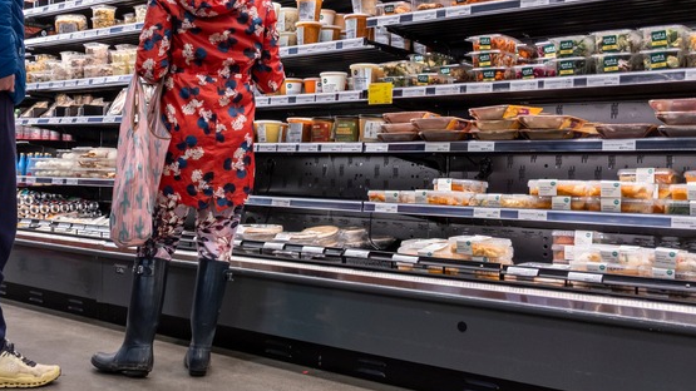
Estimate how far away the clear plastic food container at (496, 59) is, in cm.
334.2
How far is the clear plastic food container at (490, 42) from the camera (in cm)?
336.3
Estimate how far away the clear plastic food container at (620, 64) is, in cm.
298.0
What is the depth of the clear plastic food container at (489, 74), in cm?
332.2
